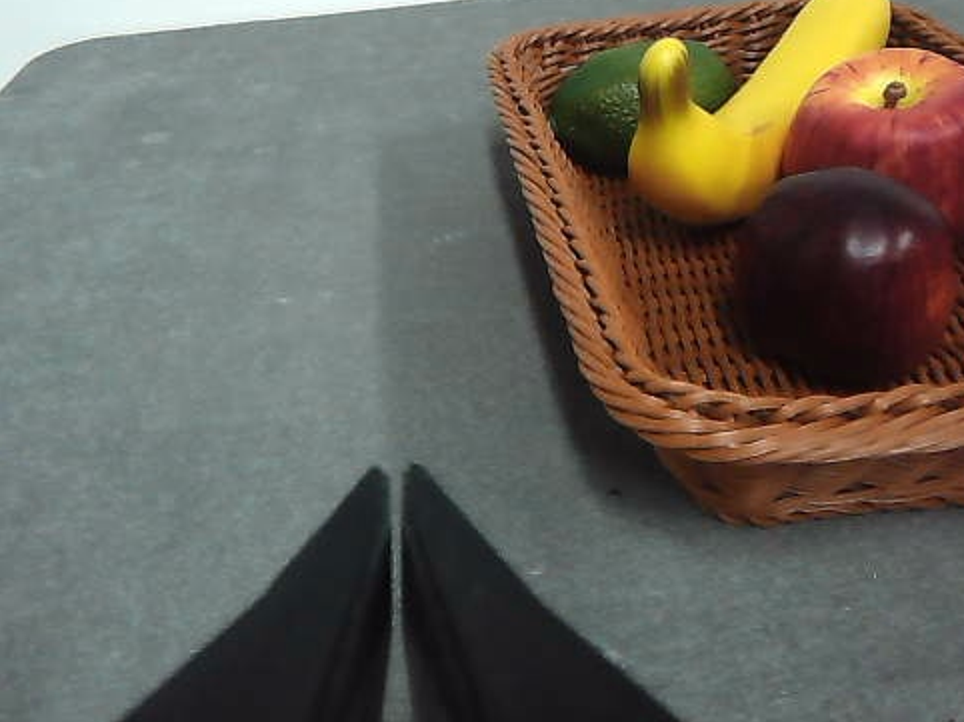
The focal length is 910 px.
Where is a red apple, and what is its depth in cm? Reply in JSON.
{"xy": [847, 255], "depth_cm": 25.7}
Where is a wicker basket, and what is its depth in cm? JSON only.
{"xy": [771, 449], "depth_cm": 20.5}
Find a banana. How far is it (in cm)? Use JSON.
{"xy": [705, 169], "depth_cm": 32.4}
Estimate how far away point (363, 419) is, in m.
0.311
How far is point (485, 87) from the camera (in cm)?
55.6
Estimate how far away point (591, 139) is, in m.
0.402
